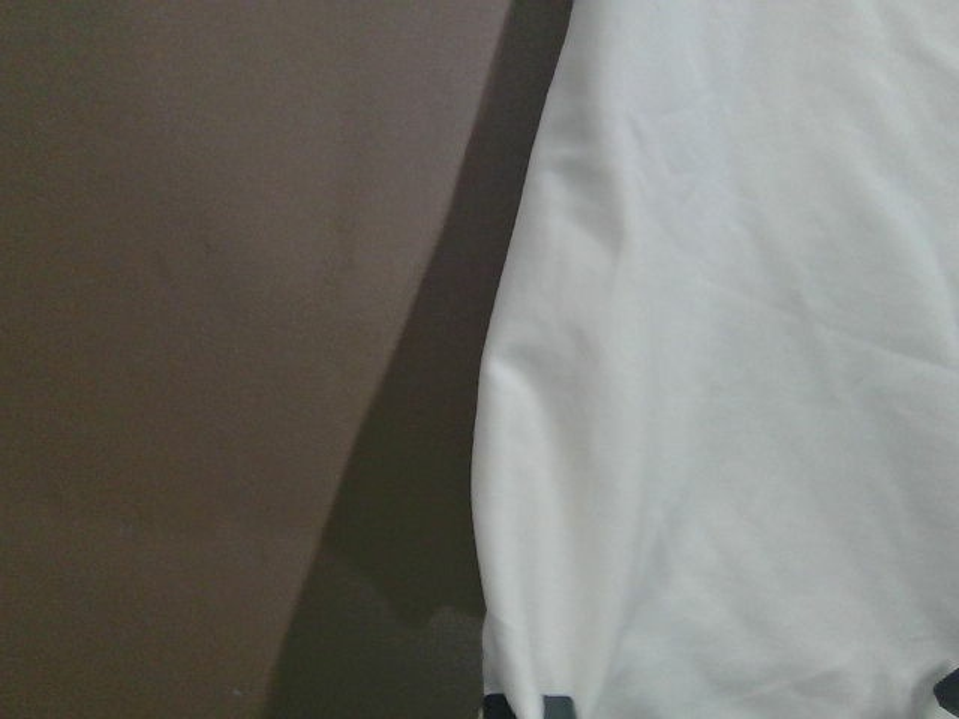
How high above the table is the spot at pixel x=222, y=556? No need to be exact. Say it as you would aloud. zero millimetres
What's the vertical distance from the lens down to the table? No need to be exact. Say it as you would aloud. two hundred eight millimetres
